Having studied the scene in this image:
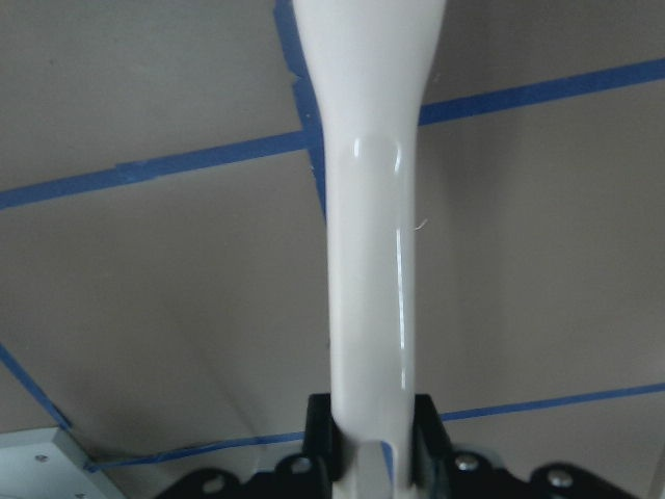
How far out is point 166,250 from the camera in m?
0.275

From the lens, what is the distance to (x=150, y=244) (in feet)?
0.894

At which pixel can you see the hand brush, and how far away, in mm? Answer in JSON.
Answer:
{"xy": [369, 260], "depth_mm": 122}

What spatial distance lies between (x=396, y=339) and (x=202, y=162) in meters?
0.160

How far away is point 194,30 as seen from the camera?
20.7cm

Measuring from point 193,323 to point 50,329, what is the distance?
0.304 ft

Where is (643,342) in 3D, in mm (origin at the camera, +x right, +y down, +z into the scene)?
(212, 63, 329)

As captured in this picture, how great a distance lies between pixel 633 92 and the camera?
0.746 feet

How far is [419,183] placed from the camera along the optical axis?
253mm

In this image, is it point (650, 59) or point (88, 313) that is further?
point (88, 313)

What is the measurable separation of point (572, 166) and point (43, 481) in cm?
45.8

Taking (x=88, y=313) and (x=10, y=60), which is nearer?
(x=10, y=60)

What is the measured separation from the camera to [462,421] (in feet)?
1.236

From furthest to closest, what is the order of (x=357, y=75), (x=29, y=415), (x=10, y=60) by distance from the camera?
(x=29, y=415), (x=10, y=60), (x=357, y=75)

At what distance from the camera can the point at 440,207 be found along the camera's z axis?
0.860ft

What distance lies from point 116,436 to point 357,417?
32.5 cm

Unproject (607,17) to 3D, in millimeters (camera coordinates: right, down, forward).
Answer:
(118, -101, 208)

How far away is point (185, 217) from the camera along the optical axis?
0.263 meters
